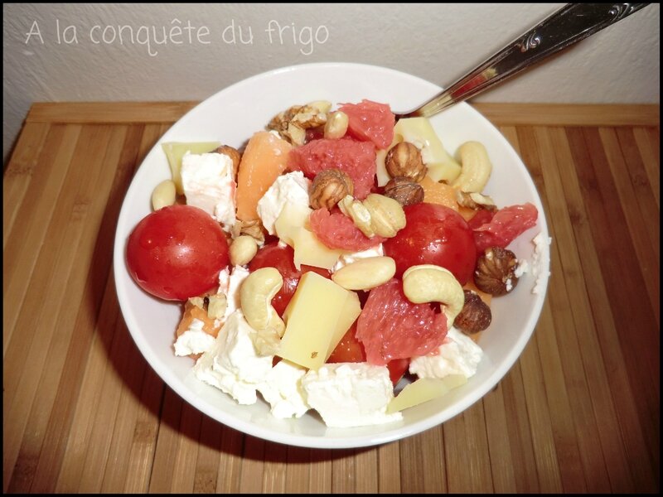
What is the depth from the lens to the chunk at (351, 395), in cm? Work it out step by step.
Edges: (303, 396), (393, 389)
Physical size across the line of sight ≈ 2.9 cm
Size in pixels = √((393 - 303)² + (396 - 389)²) = 90 px
Focal length ≈ 460 px
Distance from the camera = focal length × physical size / size in pixels = 460 × 2.9 / 90 = 14.8 cm
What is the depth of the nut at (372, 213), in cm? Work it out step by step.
Edges: (340, 210), (404, 210)
Physical size across the line of sight ≈ 2.0 cm
Size in pixels = 404 - 340 = 64 px
Distance from the camera = focal length × physical size / size in pixels = 460 × 2.0 / 64 = 14.4 cm
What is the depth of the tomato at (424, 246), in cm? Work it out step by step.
Edges: (383, 243), (475, 243)
Physical size across the line of sight ≈ 3.0 cm
Size in pixels = 475 - 383 = 92 px
Distance from the camera = focal length × physical size / size in pixels = 460 × 3.0 / 92 = 15.0 cm
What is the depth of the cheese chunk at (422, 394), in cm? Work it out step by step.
Edges: (386, 409), (466, 377)
Physical size across the line of sight ≈ 2.9 cm
Size in pixels = √((466 - 386)² + (409 - 377)²) = 86 px
Distance from the camera = focal length × physical size / size in pixels = 460 × 2.9 / 86 = 15.5 cm
